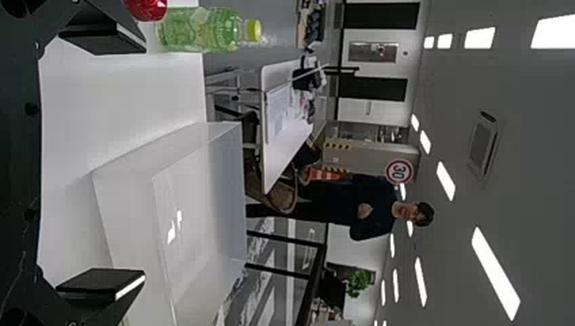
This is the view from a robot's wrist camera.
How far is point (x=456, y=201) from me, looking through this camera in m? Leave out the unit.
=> 4.64
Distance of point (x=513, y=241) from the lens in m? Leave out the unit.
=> 2.90
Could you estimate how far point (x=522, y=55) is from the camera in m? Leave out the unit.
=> 3.09
